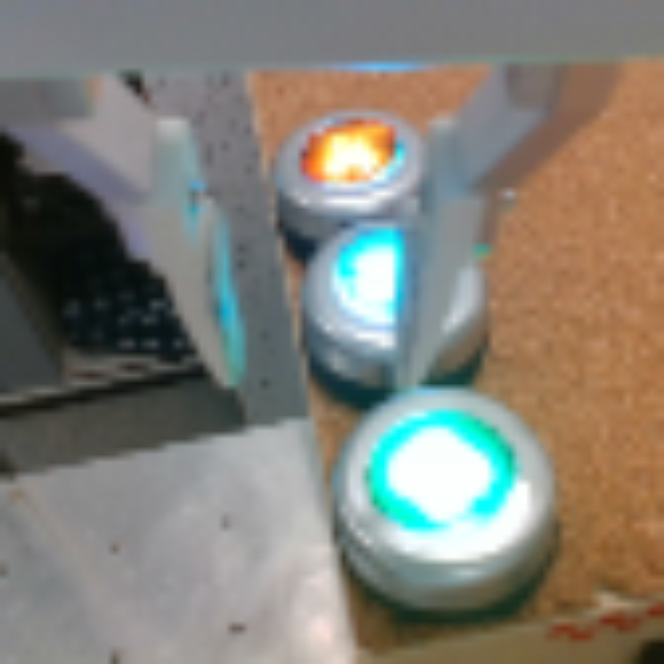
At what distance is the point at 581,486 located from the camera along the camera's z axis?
0.28 meters

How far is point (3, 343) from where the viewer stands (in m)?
1.76

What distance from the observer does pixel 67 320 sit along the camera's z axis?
1907 millimetres

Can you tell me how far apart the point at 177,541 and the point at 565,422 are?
53.6 centimetres

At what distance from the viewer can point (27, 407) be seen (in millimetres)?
1909

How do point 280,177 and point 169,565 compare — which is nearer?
point 280,177

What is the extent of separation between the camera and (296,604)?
70.8 centimetres

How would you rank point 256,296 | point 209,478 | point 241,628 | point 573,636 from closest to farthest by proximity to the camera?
point 573,636
point 241,628
point 209,478
point 256,296

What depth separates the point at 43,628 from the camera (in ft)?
2.35

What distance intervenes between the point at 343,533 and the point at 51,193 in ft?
5.09

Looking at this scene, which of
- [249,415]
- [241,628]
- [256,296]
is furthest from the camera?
[249,415]

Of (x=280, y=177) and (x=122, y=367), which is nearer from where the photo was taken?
(x=280, y=177)

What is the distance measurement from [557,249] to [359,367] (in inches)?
4.56

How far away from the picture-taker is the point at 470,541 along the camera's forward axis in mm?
232

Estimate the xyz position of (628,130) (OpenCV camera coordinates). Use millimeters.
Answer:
(136, -96, 395)

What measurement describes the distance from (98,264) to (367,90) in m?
1.62

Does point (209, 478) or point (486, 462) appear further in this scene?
point (209, 478)

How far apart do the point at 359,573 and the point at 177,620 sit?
1.675 ft

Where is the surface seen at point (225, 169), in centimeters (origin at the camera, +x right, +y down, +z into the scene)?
(-17.7, -25.4, 128.8)

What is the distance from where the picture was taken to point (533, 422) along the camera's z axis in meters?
0.30

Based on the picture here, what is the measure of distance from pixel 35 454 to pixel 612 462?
1.76 m

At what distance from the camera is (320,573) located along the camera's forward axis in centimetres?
72.5

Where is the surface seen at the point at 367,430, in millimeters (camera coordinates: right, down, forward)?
(8, 30, 256)
